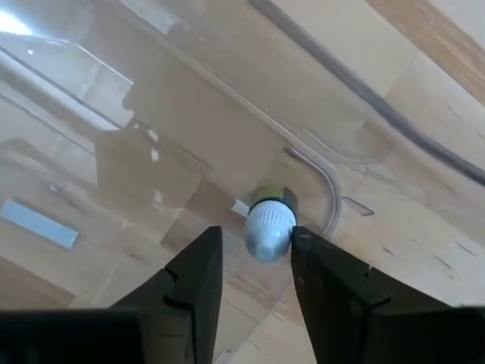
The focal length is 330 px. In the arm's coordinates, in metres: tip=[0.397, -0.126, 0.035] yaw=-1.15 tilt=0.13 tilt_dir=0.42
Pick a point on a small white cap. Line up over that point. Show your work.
Small white cap: at (271, 216)
Where the gripper would land: (260, 237)
Offset right in the image ≈ 0.004 m
Offset up in the image ≈ 0.006 m
Image right, in the arm's axes = (cos(yaw), sin(yaw)) = (cos(-1.15), sin(-1.15)) = (0.408, -0.913)
Image up, in the arm's axes = (-sin(yaw), cos(yaw)) = (0.913, 0.408)
Move = offset right × image right + offset up × image up = 0.004 × (0.408, -0.913) + 0.006 × (0.913, 0.408) = (0.007, -0.001) m
Goal = tip + move = (0.397, -0.126) + (0.007, -0.001) = (0.404, -0.127) m
Length of the move = √(0.007² + (-0.001)²) = 0.007 m
Lined up to begin with (within 0.02 m)? 0.007 < 0.02, so yes
